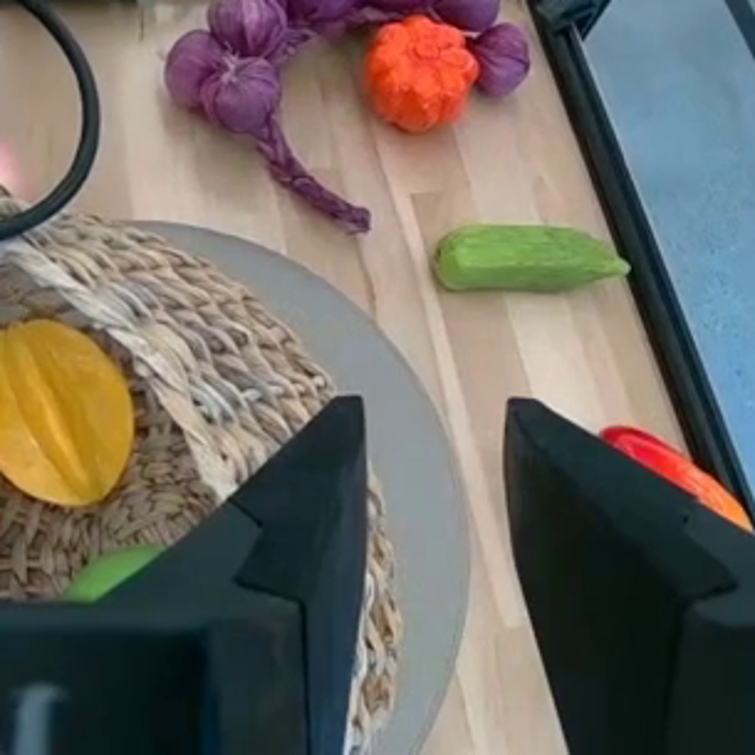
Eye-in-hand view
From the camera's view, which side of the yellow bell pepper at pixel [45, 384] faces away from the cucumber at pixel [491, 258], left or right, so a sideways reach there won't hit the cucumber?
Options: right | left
left
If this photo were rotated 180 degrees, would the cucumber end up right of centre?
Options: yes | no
no
